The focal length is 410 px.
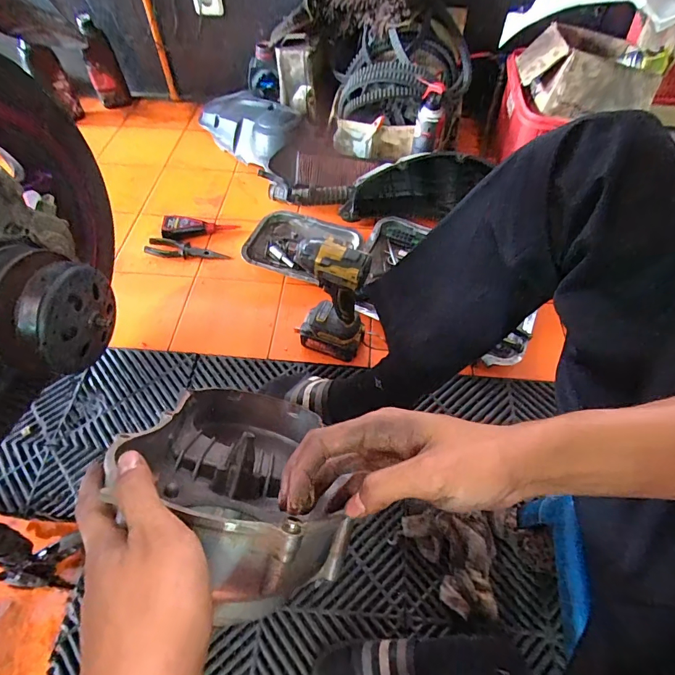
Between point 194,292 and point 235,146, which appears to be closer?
point 194,292

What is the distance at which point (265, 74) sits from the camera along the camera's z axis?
1.281 metres

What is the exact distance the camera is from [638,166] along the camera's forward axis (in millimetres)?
333

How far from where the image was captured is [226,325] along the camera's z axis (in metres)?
0.902

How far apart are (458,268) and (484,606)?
44.9cm

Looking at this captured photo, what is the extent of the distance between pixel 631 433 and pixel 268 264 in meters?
0.790

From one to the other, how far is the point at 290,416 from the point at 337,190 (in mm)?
602

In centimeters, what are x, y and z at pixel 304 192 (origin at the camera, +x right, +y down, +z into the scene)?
(-8.2, -36.3, 102.2)

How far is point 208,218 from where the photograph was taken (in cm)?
108.3

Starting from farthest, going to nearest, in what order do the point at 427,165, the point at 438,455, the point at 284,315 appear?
the point at 427,165, the point at 284,315, the point at 438,455

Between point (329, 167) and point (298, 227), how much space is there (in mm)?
218

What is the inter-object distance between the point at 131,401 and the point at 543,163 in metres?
0.740

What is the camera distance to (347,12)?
1136 mm

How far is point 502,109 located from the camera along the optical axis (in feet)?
4.001

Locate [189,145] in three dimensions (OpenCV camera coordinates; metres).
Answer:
(-0.472, -0.613, 1.306)

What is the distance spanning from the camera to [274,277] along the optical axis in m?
0.922

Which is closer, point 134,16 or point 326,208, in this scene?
point 326,208

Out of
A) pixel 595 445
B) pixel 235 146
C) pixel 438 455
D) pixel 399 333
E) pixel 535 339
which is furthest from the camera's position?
pixel 235 146

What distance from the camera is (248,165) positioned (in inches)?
45.87

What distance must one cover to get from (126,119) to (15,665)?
1443mm

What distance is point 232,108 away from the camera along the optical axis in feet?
4.054

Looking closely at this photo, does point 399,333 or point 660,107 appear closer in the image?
point 399,333

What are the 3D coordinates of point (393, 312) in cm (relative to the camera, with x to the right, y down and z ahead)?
(8.3, -3.7, 61.0)
